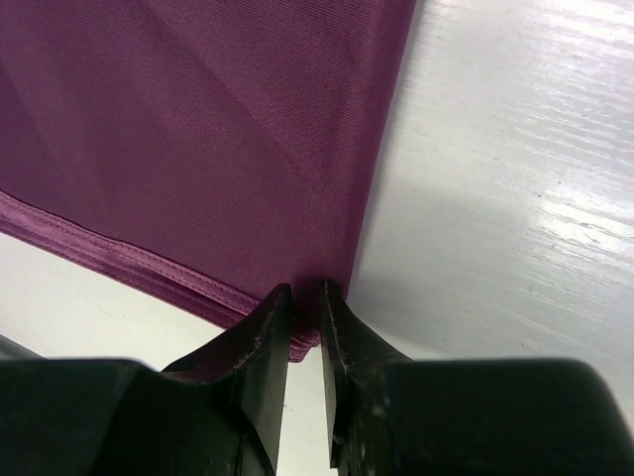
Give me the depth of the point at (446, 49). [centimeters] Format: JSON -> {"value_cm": 10.2}
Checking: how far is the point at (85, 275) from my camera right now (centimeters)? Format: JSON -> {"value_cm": 19.5}
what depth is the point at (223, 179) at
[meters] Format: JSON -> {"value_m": 0.145}
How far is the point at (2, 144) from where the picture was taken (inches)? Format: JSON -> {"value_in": 7.0}
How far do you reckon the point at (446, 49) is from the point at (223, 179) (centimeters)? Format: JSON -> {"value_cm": 8.6}
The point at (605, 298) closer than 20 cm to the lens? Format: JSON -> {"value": true}
